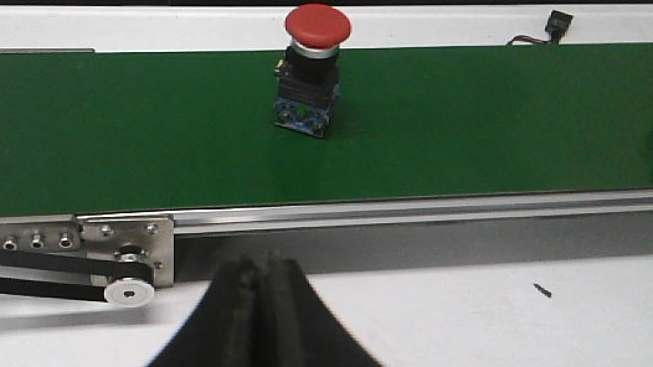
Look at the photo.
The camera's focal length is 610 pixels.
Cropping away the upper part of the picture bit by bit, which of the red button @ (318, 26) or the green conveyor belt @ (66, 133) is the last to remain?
The green conveyor belt.
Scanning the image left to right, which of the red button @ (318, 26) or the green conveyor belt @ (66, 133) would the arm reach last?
The red button.
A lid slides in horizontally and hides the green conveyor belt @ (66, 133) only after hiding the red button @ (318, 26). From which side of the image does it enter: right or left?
Right.
